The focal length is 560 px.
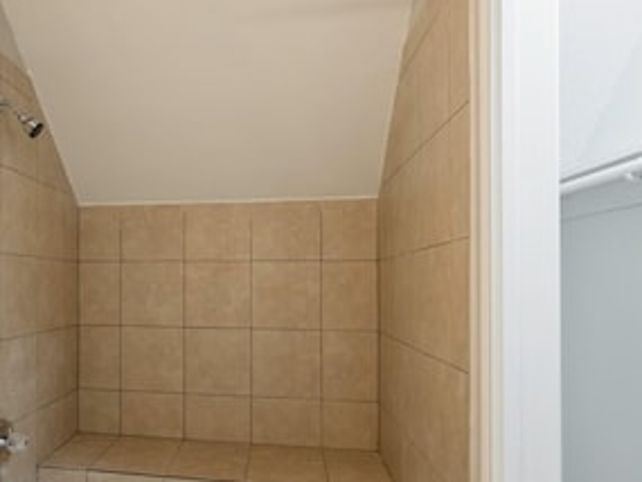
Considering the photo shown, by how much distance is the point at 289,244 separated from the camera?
2.74 m

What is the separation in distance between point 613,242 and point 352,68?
1.18 m

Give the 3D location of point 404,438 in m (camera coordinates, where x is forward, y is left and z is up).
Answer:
(2.07, -0.26, -0.70)

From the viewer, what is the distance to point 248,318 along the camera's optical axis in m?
2.69

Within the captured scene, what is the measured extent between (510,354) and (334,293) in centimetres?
150

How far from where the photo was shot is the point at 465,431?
1.40m

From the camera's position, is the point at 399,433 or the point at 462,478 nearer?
the point at 462,478

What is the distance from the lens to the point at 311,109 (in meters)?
2.37

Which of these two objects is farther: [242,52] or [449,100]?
[242,52]

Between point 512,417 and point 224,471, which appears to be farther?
point 224,471

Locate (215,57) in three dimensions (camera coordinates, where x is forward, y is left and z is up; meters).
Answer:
(2.13, 0.43, 0.69)

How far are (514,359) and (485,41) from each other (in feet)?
2.18

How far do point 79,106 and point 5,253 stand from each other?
74 cm

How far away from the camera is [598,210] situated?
2566 millimetres

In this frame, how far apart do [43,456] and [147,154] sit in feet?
4.61

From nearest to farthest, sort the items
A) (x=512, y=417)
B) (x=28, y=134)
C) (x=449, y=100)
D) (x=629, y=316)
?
(x=512, y=417) < (x=449, y=100) < (x=28, y=134) < (x=629, y=316)

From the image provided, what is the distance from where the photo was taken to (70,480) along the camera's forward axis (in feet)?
6.59

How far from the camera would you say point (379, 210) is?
2.70m

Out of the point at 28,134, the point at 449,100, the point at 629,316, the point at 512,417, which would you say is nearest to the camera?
the point at 512,417

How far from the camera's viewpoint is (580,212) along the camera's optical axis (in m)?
2.67

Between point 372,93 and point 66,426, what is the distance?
1.98 meters

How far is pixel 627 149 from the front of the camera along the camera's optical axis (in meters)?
2.12

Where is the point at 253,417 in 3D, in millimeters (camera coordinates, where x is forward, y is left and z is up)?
(2650, 348, -860)
